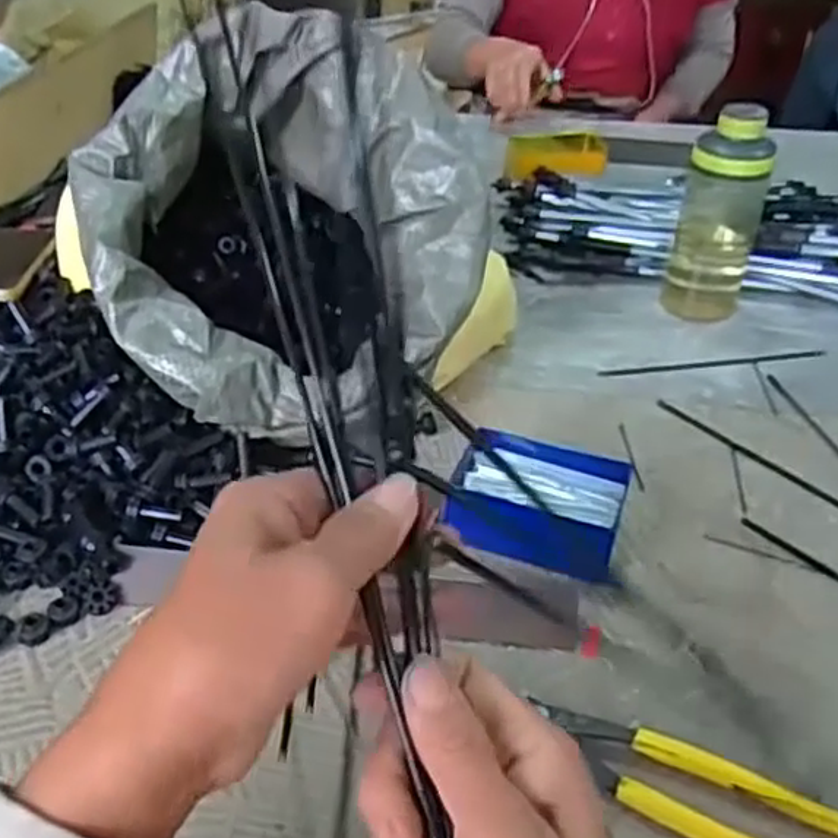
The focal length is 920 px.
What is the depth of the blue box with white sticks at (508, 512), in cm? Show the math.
Edges: (450, 482), (619, 524)
Physical size ≈ 11.5 cm
Apparent size = √((619 − 450)² + (524 − 482)²) = 174 px
Distance from the camera = focal length × physical size ÷ apparent size = 920 × 11.5 ÷ 174 = 60.8 cm
